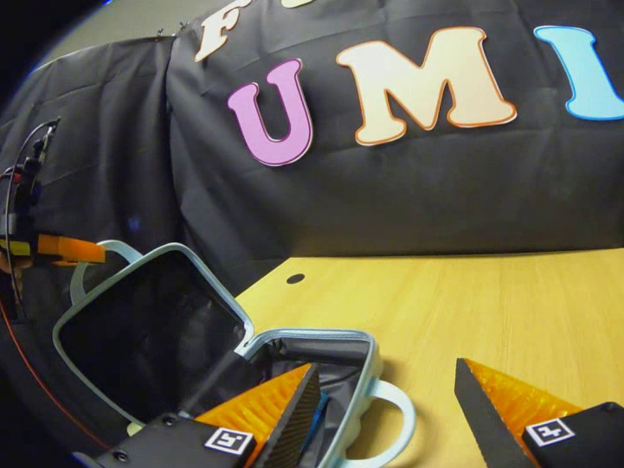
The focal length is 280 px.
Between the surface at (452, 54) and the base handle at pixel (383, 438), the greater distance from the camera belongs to the surface at (452, 54).
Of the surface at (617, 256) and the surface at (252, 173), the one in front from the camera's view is the surface at (617, 256).
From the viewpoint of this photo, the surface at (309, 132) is 27.1 inches away.
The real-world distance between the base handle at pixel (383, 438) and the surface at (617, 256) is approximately 27.2 inches.
